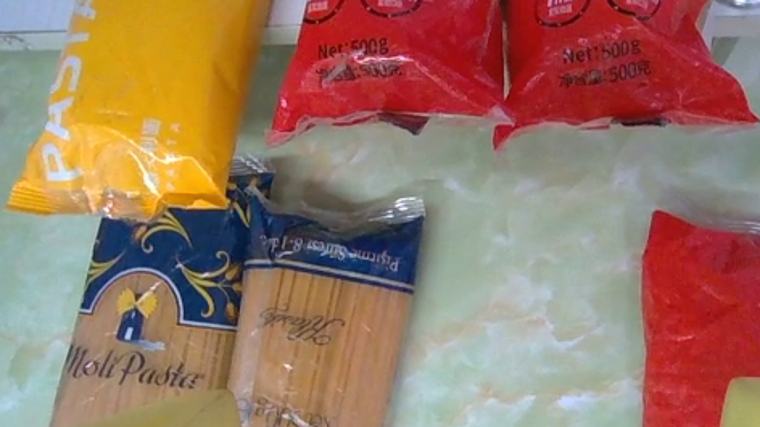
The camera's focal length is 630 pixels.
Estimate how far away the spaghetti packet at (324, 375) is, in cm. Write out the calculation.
Real size ≈ 6.6 cm
Opposite edges: (232, 364), (394, 384)
Size in pixels = √((394 - 232)² + (384 - 364)²) = 163 px
Depth = focal length × real size / size in pixels = 630 × 6.6 / 163 = 25.5 cm
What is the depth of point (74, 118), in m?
0.222
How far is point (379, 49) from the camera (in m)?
0.198
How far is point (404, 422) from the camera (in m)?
0.270
